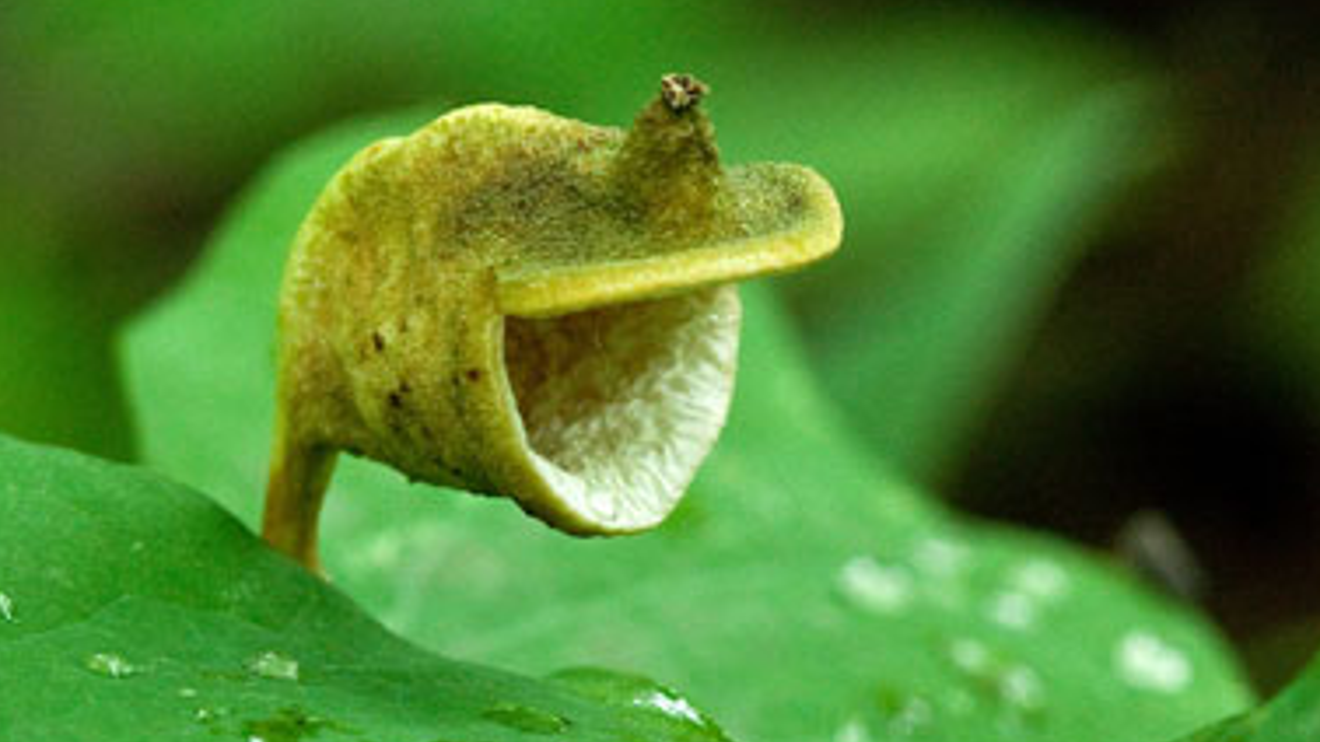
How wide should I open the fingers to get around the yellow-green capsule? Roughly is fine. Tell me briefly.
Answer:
Best guess: 22 mm.
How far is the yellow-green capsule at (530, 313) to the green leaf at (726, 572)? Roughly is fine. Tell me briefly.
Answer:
Straight line: 76 mm.
